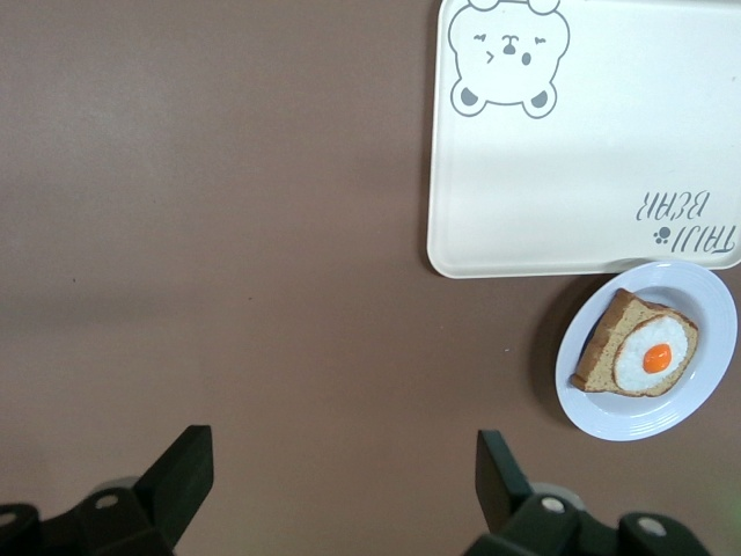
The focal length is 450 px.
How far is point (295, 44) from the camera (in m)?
0.377
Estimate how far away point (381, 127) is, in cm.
40.8
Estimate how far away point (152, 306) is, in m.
0.423
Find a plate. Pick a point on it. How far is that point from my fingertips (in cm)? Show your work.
Where the fingertips would meet: at (346, 452), depth ≈ 16.4 cm
Plate: at (613, 411), depth ≈ 51.7 cm
Ahead = object depth - fingertip depth = 51.7 - 16.4 = 35.3 cm
Right of the fingertips ≈ 28.7 cm
Down from the fingertips ≈ 8.7 cm
Distance = √(ahead² + right² + down²) = √(35.3² + 28.7² + 8.7²) = 46.3 cm
